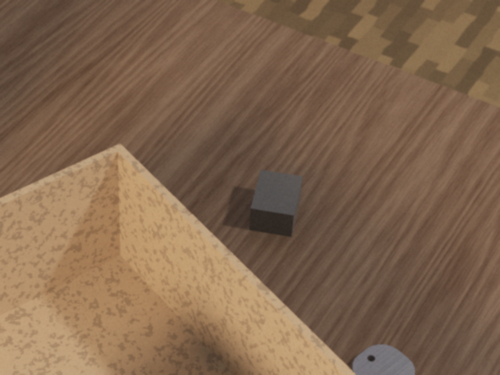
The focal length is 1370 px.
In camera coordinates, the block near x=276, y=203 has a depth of seventy-two centimetres.
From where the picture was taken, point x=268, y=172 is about seventy-four centimetres away.
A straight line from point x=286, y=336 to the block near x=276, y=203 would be fourteen centimetres long.
